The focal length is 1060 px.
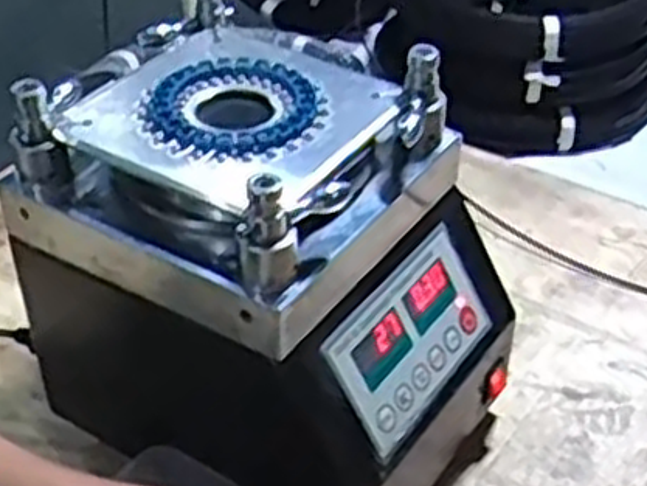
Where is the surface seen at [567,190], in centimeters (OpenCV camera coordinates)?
(24.9, -5.4, 108.1)

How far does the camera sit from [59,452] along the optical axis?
80.8 cm

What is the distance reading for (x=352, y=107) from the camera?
684mm

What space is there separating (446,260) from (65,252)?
25.3 cm

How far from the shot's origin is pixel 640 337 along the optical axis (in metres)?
0.910

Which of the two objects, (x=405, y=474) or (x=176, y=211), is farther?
(x=405, y=474)

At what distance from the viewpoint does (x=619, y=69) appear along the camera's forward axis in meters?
1.162

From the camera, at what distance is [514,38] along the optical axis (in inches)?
43.97

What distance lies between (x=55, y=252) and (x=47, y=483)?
0.308 meters

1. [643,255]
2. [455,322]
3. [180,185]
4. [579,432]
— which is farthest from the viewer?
[643,255]

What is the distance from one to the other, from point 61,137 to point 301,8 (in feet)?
2.789

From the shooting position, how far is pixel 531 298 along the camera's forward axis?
955 millimetres

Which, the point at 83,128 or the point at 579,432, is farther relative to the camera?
the point at 579,432

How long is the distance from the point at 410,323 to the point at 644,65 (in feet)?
2.080

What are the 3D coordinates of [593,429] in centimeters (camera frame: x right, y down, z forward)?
(21.4, 14.7, 82.6)

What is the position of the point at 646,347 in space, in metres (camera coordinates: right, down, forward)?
(0.278, 0.089, 0.900)

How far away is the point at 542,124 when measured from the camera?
45.58 inches

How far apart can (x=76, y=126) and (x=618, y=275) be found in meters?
0.542

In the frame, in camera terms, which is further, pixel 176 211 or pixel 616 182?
pixel 616 182

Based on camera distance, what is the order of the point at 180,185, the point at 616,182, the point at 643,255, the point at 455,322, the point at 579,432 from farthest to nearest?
the point at 616,182
the point at 643,255
the point at 579,432
the point at 455,322
the point at 180,185

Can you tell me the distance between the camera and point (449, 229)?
731 mm

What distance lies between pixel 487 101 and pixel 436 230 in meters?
0.473

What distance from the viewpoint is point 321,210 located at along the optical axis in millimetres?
606
